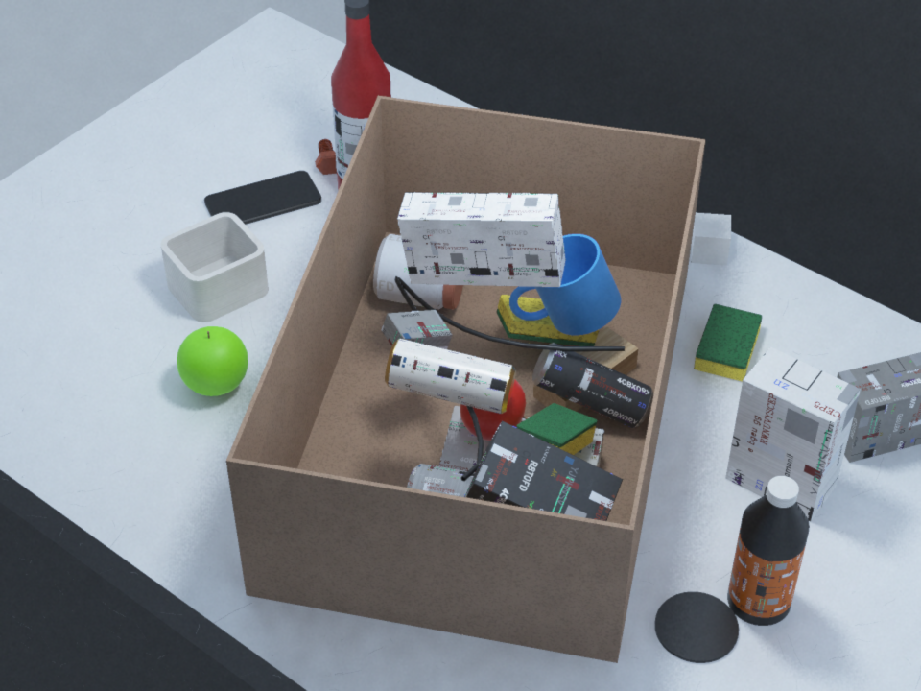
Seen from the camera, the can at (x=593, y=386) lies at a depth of 6.2 feet.
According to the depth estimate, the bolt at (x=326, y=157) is 7.4 feet from the camera.
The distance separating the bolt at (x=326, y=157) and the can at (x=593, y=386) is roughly 1.9 feet.
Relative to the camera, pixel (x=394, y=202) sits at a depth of 7.0 feet.
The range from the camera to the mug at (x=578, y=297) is 6.2 feet.
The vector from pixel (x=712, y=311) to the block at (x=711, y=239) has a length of 0.4 feet.
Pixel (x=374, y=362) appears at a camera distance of 6.6 feet.
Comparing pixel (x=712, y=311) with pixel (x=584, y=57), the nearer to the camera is pixel (x=712, y=311).
